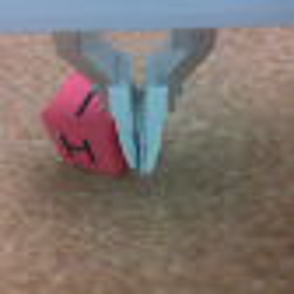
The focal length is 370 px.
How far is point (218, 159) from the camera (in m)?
0.19
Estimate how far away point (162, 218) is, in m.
0.18
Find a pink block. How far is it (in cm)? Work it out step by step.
Location: (89, 138)
Edges: (57, 91), (110, 173)
Size in pixels = √((110 - 57)² + (173 - 91)²) = 98 px
True size ≈ 5.2 cm
Depth = focal length × true size / size in pixels = 370 × 5.2 / 98 = 19.6 cm
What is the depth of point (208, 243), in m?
0.17
